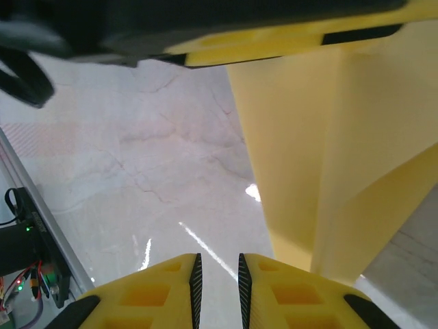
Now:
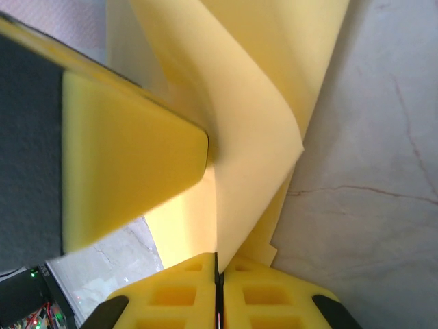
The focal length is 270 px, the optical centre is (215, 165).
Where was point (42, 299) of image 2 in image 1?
[34, 256]
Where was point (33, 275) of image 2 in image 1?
[28, 229]
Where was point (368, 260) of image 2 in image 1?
out of view
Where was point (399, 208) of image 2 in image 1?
out of view
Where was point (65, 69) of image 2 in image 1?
moved
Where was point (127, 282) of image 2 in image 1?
[185, 221]
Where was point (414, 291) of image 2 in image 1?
out of view
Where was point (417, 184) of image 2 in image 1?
out of view
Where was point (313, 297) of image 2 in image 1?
on the gripper
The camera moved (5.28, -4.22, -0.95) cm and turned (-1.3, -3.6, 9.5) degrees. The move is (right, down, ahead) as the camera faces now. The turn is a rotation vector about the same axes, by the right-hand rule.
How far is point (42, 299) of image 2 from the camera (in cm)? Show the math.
Same point in image 1: (34, 256)
Lens distortion: small
With the camera's turn undone = (34, 256) rotated by (1.3, 3.6, -9.5) degrees = (75, 272)
Shift in x = 75 − 42 = 33 px
Pixels from centre = 75 − 215 = -140 px
Depth = (focal length × move right − pixels from centre × move ahead) ÷ shift = (270 × 5.28 − (-140) × (-0.95)) ÷ 33 = (1425.6 − 133) ÷ 33 = 1292.6 ÷ 33 = 39.2 cm
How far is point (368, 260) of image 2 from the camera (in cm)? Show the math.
Same point in image 1: out of view, so can't triangulate
Depth by eye ≈ 5.8 cm
